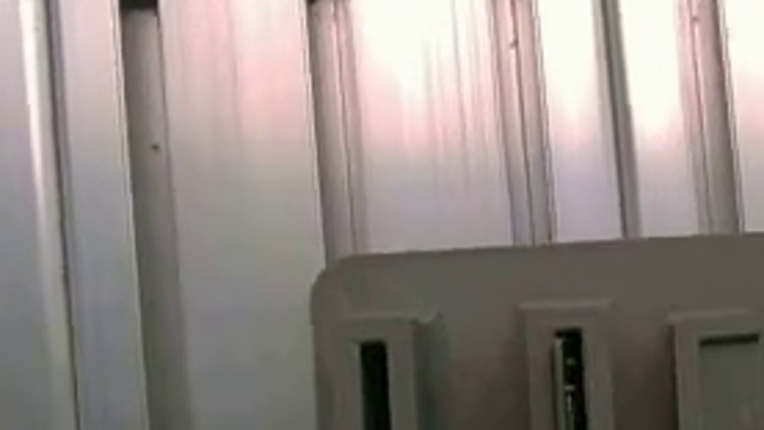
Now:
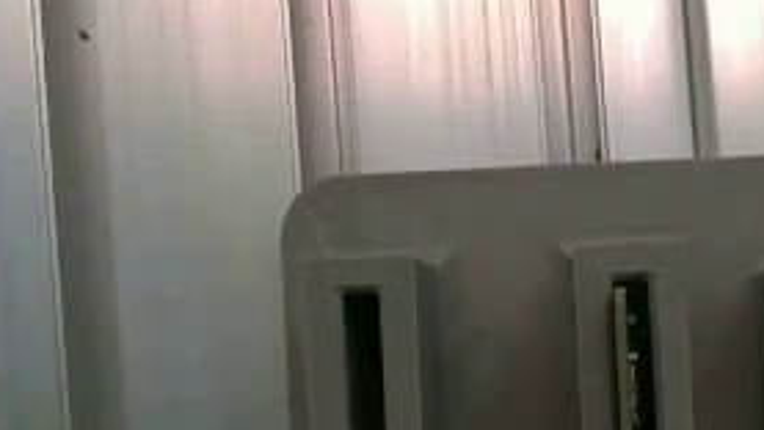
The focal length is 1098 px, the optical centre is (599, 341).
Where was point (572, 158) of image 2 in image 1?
[530, 234]
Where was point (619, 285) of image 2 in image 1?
[559, 336]
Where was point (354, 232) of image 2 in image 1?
[365, 295]
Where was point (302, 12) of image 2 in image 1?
[324, 128]
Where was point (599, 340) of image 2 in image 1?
[545, 377]
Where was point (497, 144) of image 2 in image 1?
[472, 226]
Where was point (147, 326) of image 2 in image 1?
[208, 366]
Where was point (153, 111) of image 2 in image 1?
[212, 204]
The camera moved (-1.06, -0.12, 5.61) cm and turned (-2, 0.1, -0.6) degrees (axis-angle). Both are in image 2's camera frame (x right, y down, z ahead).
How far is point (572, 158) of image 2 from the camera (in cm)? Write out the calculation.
Match in image 1: (530, 234)
Lens distortion: small
Corrected for the turn = (530, 234) rotated by (2, -0.1, 0.6) degrees = (529, 194)
Disparity in x = 529 − 572 = -43 px
Pixels from centre = 529 − 599 = -70 px
Depth = (focal length × move right − pixels from centre × move ahead) / disparity = (1098 × (-1.06) − (-70) × 5.61) / (-43) = (-1163.88 − (-392.7)) / (-43) = -771.18 / (-43) = 17.9 cm
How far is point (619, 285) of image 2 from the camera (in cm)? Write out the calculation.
Match in image 1: (559, 336)
Lens distortion: small
Corrected for the turn = (559, 336) rotated by (2, -0.1, 0.6) degrees = (557, 297)
Disparity in x = 557 − 619 = -62 px
Pixels from centre = 557 − 599 = -42 px
Depth = (focal length × move right − pixels from centre × move ahead) / disparity = (1098 × (-1.06) − (-42) × 5.61) / (-62) = (-1163.88 − (-235.62)) / (-62) = -928.26 / (-62) = 15.0 cm
